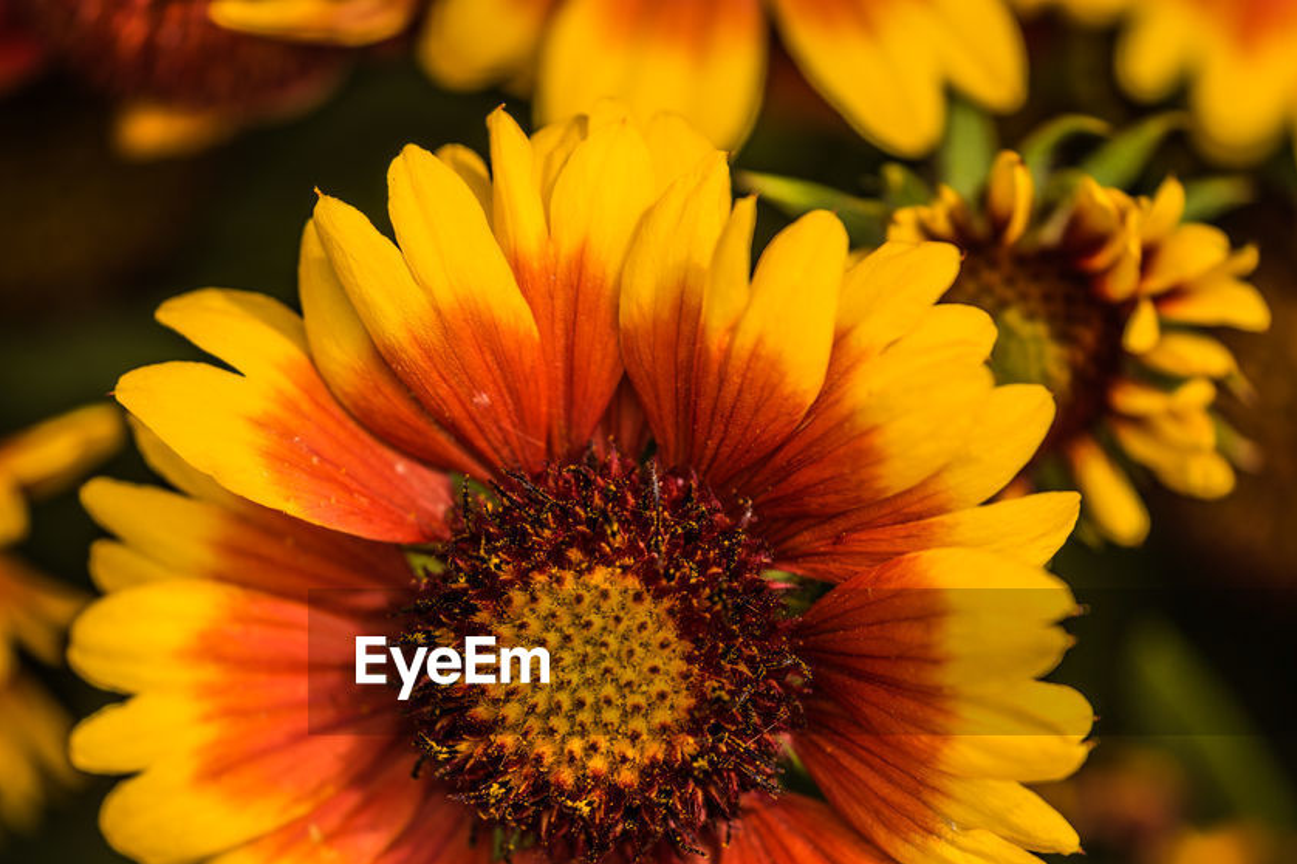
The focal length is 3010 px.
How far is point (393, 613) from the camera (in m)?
0.207
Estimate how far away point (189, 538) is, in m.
0.204
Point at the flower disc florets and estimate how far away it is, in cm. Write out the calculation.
Location: (616, 658)
Opposite edges: (564, 468), (647, 849)
Size in pixels = √((647 - 564)² + (849 - 468)²) = 390 px
True size ≈ 2.6 cm
Distance = focal length · true size / size in pixels = 3010 · 2.6 / 390 = 20.1 cm
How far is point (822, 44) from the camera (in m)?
0.217
